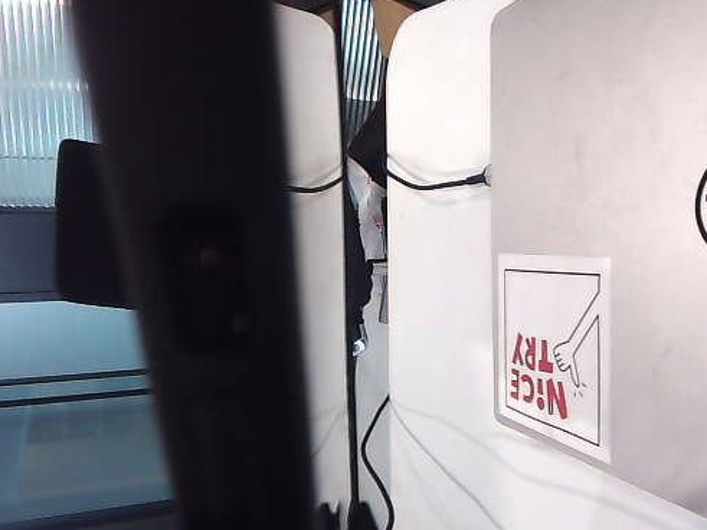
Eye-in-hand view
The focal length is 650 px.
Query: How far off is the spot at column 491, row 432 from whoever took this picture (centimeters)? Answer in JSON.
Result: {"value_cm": 40.7}
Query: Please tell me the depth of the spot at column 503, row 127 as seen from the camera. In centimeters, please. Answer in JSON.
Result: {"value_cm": 35.3}
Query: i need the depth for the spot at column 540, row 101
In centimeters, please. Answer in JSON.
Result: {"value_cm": 32.0}
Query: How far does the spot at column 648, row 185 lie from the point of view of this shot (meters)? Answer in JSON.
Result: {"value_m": 0.254}
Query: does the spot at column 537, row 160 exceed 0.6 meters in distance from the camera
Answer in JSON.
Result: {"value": false}
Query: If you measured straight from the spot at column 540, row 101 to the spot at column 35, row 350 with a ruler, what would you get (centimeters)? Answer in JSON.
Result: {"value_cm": 320.6}
